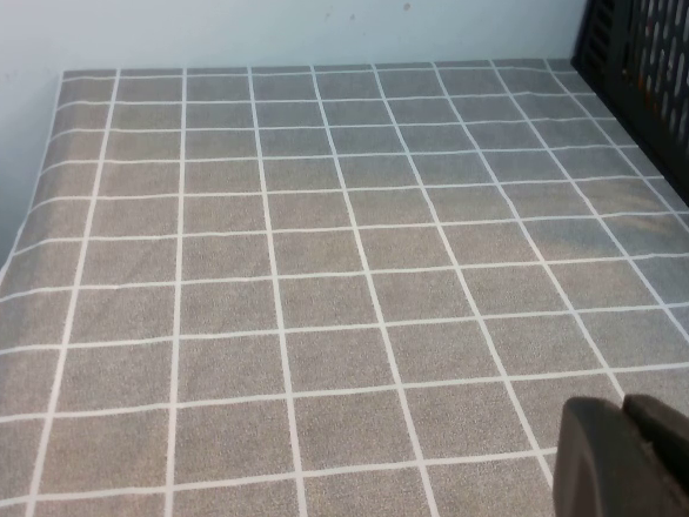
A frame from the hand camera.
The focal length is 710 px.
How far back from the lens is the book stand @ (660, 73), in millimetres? ~489 mm
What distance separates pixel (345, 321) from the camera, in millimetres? ~353 mm
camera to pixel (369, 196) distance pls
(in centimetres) ~44.3 cm
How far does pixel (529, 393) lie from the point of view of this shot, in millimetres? ~324 mm
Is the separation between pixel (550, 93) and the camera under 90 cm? yes
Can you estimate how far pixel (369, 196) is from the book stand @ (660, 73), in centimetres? ~22.1 cm
